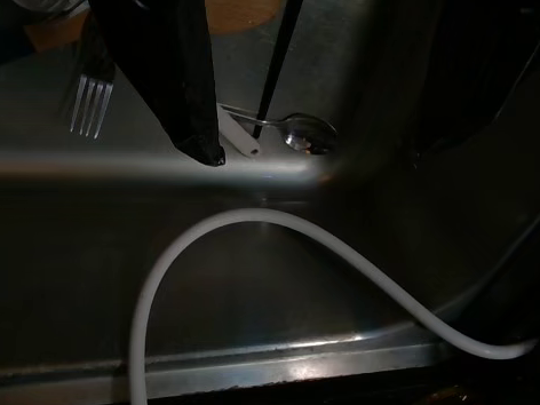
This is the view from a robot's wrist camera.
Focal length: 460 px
<question>Camera-to-surface at [347, 54] range? Tell me briefly.</question>
<answer>The surface at [347, 54] sits about 402mm away.</answer>
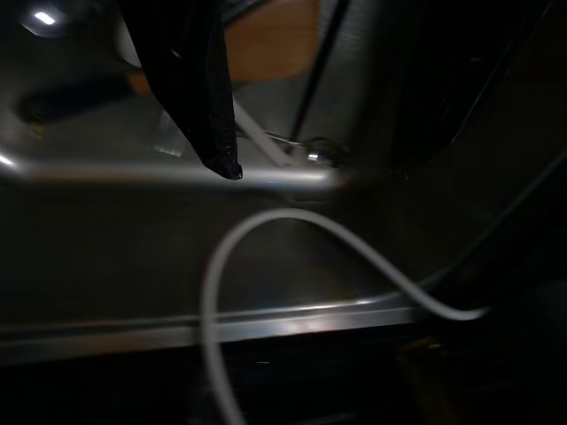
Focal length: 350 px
<question>Camera-to-white hose at [258, 219] range? Tell me briefly.</question>
<answer>The white hose at [258, 219] sits about 398mm away.</answer>
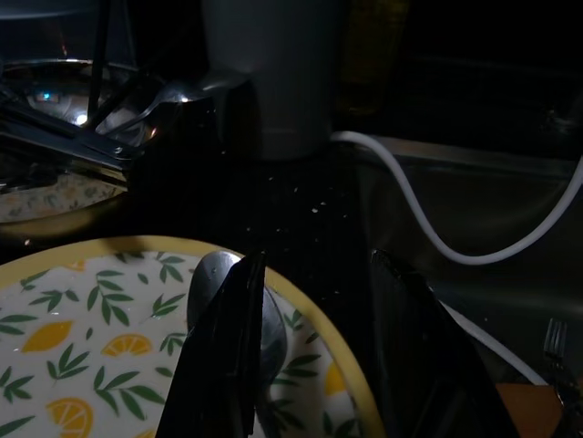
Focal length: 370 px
<question>Camera-to-surface at [420, 183] range? Tell me briefly.</question>
<answer>The surface at [420, 183] sits about 419mm away.</answer>
